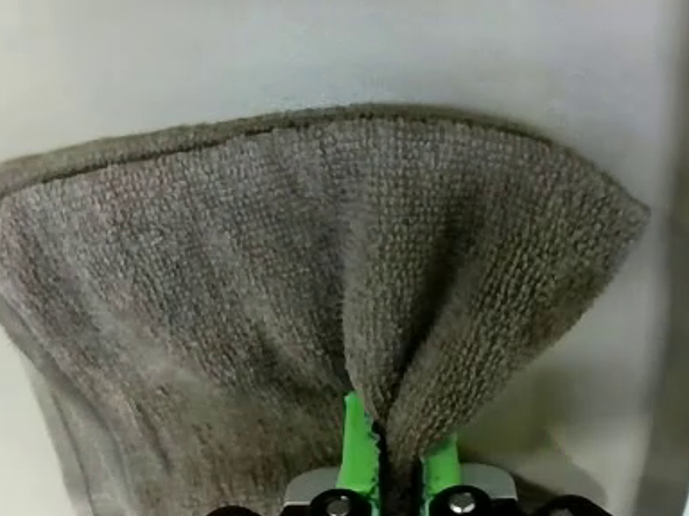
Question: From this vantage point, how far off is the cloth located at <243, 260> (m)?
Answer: I'd say 0.138 metres.

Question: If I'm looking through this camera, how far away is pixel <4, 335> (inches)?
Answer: Somewhere near 6.4 inches.

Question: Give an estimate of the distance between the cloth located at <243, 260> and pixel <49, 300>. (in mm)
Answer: They're about 51 millimetres apart.

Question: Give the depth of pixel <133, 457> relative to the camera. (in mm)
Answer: Roughly 159 millimetres from the viewpoint.

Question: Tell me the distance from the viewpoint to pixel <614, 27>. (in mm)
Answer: Estimated at 124 millimetres.

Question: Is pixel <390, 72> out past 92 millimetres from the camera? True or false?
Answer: True.

